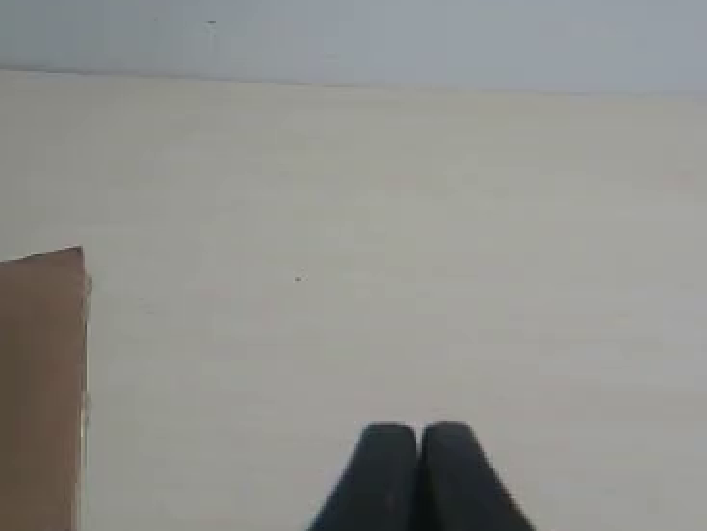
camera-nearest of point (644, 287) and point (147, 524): Point (147, 524).
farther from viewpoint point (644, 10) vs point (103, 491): Point (644, 10).
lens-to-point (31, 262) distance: 18.6 inches.
